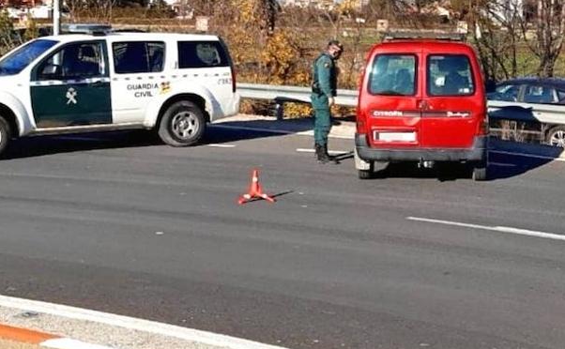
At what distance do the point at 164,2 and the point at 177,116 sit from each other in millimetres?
17337

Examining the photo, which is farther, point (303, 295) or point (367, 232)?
point (367, 232)

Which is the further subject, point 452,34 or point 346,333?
point 452,34

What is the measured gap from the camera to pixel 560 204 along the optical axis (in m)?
11.4

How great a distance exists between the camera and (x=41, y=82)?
1533 centimetres

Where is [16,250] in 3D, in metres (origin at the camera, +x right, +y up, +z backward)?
(-2.33, -0.66, -9.10)

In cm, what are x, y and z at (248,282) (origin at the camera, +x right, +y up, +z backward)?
(-26, -85, -794)

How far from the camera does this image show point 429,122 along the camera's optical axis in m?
12.6

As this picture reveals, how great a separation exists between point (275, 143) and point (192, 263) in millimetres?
8957

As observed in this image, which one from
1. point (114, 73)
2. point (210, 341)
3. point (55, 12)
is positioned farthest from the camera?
point (55, 12)

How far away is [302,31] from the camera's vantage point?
1039 inches

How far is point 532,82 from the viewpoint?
19311 mm

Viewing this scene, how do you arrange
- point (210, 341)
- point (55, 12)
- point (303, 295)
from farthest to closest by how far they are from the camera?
1. point (55, 12)
2. point (303, 295)
3. point (210, 341)

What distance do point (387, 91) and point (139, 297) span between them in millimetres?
6054

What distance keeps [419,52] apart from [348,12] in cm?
1498

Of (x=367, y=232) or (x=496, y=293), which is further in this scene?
(x=367, y=232)

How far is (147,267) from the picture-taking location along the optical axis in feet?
27.7

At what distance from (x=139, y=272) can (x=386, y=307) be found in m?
2.20

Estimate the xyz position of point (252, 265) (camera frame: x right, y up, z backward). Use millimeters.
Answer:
(-244, -761, -8548)

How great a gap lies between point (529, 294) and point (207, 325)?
249cm

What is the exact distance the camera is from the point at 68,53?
15.6 m

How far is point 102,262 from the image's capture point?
8647 millimetres

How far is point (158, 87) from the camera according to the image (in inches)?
648
